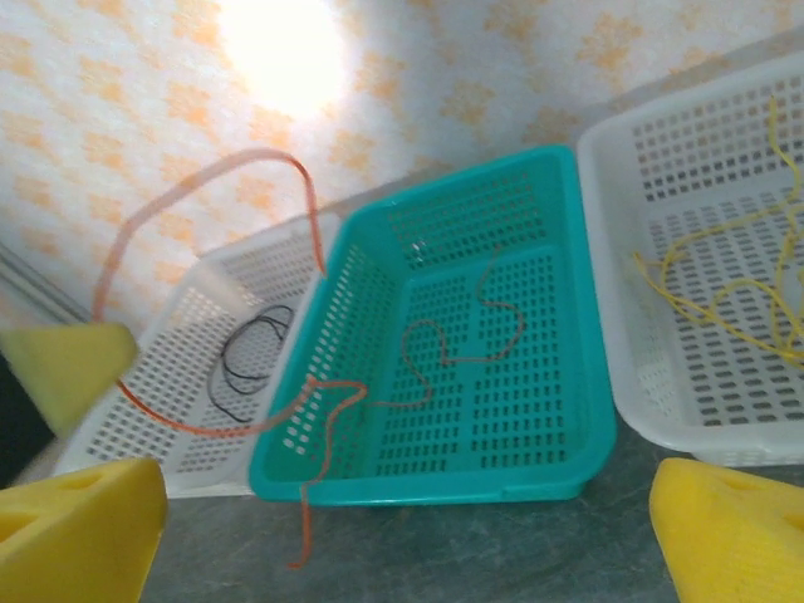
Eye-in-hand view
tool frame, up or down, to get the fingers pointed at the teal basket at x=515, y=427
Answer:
It's down.
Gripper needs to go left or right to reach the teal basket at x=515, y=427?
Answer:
Should be right.
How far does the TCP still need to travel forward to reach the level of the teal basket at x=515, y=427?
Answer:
25.5 centimeters from the fingertips.
